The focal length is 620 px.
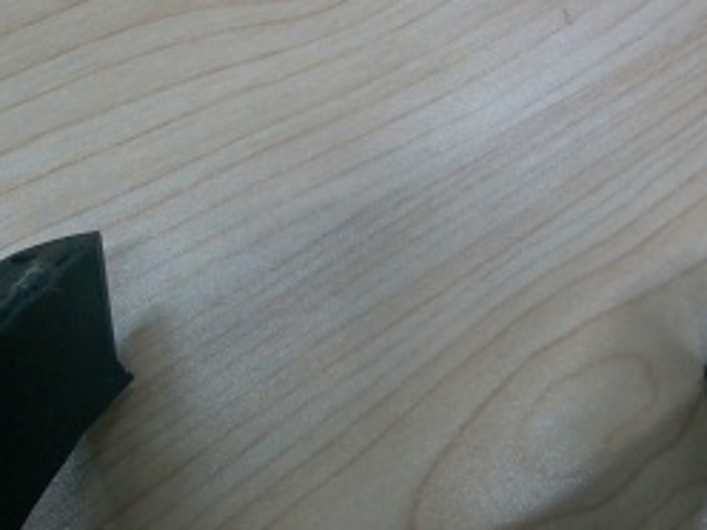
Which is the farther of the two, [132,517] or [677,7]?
[677,7]

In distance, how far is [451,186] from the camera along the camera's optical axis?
10.9 cm

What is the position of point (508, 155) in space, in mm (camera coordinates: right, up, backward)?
(28, 20, -112)

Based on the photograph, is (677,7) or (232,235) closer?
(232,235)

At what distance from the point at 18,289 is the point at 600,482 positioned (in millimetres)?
81

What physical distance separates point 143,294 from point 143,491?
30 millimetres

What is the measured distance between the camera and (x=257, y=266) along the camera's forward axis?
0.103 meters

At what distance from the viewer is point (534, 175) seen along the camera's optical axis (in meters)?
0.110

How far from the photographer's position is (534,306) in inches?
3.96

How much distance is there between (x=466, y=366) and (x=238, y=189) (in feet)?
0.161

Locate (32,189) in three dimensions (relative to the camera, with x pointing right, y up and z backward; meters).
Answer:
(-0.057, 0.013, -0.109)

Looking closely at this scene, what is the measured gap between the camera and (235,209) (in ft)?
0.352

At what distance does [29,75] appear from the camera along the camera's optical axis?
11.9cm

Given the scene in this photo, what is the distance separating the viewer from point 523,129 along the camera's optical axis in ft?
0.373

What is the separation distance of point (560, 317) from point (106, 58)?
0.098m

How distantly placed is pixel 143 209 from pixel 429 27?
0.067 metres

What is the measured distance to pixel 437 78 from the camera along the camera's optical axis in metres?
0.118

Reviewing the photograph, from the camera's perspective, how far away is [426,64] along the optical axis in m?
0.120

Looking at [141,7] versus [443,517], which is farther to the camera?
[141,7]

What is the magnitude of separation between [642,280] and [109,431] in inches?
3.45

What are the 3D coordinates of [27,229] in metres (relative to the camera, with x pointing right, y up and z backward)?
(-0.056, 0.006, -0.106)
